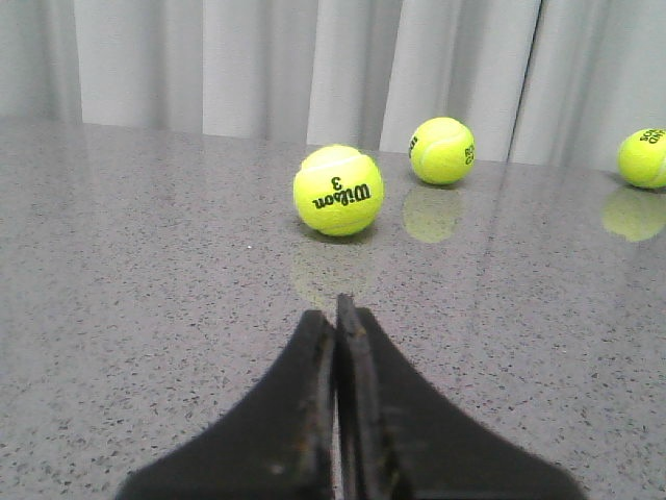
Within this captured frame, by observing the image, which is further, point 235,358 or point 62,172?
point 62,172

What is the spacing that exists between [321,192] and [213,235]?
0.088 metres

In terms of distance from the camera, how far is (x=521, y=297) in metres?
0.325

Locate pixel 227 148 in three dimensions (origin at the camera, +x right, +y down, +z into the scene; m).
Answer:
(-0.127, -0.093, 0.608)

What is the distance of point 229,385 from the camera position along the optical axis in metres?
0.231

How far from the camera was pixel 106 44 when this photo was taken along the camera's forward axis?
2.004ft

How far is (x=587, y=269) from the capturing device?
370mm

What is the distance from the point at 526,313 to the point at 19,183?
426mm

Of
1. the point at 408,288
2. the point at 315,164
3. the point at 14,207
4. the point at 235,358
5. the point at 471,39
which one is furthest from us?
the point at 471,39

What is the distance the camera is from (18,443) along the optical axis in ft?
0.638

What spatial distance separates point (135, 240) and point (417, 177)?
0.305 meters

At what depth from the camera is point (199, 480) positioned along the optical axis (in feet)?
0.184

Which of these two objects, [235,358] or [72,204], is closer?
[235,358]

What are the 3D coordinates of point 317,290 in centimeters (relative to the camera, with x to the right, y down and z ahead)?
(-1.0, 3.9, 31.6)

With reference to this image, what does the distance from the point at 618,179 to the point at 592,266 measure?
275mm

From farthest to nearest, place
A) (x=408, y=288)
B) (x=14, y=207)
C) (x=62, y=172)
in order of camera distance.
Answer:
(x=62, y=172) > (x=14, y=207) > (x=408, y=288)

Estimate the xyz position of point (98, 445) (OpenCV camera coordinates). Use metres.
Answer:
(-0.090, 0.083, 0.197)

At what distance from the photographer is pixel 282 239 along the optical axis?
1.249ft

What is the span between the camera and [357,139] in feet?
2.131

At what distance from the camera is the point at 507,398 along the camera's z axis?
9.33 inches

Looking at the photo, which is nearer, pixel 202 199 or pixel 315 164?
pixel 315 164

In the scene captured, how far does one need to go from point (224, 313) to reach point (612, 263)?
0.286 meters

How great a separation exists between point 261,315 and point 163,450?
0.099m
